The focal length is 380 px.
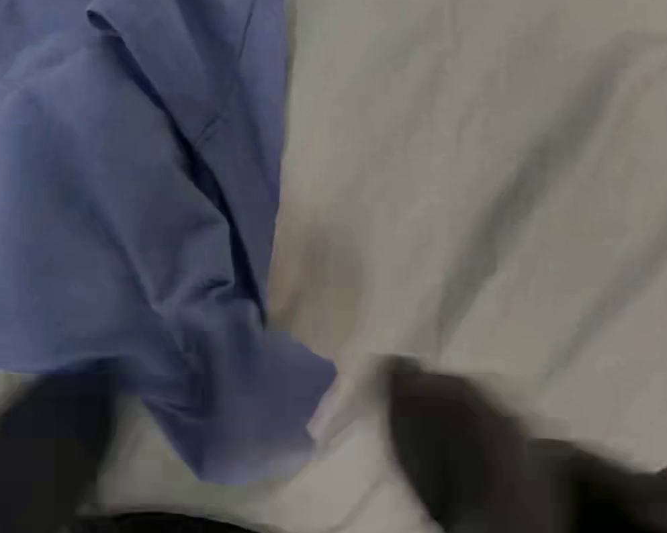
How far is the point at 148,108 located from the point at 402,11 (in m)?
0.140

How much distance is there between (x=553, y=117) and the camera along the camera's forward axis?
0.163 m

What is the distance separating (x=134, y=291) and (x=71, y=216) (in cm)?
5.1

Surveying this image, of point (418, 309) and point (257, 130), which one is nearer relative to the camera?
point (418, 309)

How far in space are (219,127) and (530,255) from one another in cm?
16.1

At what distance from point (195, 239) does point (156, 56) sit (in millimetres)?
104

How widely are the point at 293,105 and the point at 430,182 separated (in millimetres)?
73

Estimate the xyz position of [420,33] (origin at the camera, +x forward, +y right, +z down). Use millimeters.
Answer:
(159, 47, -108)

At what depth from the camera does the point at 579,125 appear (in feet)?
0.539

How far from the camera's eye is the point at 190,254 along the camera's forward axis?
171 mm

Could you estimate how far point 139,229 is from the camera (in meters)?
0.163

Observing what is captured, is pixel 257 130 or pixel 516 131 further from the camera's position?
pixel 257 130

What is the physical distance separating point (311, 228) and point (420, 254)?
0.044 meters

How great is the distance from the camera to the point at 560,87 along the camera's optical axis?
0.165 m

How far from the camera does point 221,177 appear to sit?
0.176 meters

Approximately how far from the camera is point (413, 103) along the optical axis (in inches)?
6.09

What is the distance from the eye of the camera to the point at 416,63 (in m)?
0.157

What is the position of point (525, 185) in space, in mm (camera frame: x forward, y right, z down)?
(157, 87, -32)

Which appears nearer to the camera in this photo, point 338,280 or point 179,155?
point 338,280

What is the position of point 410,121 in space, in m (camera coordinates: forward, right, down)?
(0.154, 0.035, -0.060)

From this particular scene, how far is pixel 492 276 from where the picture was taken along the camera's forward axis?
5.98 inches
